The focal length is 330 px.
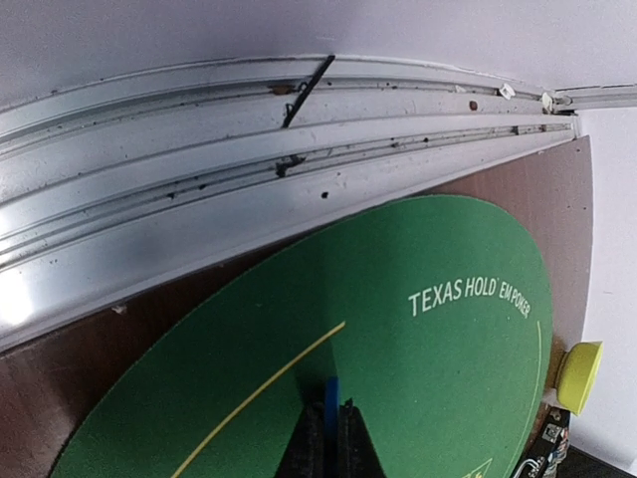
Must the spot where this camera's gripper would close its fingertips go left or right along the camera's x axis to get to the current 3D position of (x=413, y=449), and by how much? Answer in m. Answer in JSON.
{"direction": "right", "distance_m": 0.048}

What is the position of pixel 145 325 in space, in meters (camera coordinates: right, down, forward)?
(-0.051, 0.022, 0.083)

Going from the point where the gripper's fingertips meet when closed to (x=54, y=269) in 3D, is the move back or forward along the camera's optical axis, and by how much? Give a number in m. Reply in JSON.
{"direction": "back", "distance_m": 0.022}

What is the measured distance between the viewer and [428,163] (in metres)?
0.160

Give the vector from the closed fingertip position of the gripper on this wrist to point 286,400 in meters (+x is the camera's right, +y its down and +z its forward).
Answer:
(-0.016, 0.002, 0.017)

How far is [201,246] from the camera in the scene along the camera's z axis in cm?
9.6

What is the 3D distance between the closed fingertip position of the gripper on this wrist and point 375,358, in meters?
0.045

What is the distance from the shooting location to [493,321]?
0.198m

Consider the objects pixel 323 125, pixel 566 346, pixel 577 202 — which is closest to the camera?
pixel 323 125

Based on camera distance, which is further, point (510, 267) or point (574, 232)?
point (574, 232)

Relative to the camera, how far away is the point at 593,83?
0.289 metres

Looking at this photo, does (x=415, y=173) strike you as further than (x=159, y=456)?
Yes

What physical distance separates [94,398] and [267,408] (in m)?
0.058

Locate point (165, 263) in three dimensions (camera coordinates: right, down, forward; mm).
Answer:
(-48, 4, 90)

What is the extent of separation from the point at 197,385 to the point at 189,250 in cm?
4.1

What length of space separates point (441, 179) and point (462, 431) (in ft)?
0.568

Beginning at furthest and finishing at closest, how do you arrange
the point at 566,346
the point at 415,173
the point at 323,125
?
the point at 566,346
the point at 415,173
the point at 323,125

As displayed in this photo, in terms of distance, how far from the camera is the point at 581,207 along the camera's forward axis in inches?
13.53

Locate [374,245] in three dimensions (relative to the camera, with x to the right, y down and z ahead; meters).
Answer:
(0.018, -0.001, 0.126)

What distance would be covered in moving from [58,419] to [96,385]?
1.8cm

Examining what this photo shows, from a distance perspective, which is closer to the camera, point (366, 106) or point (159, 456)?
point (159, 456)

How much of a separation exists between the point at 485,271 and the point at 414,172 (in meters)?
0.076

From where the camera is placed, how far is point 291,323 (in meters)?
0.108

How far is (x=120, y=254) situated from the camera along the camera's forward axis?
8.3cm

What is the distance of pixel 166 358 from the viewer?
8.5cm

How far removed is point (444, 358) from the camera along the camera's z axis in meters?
0.167

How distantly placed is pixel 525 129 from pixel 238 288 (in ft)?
0.871
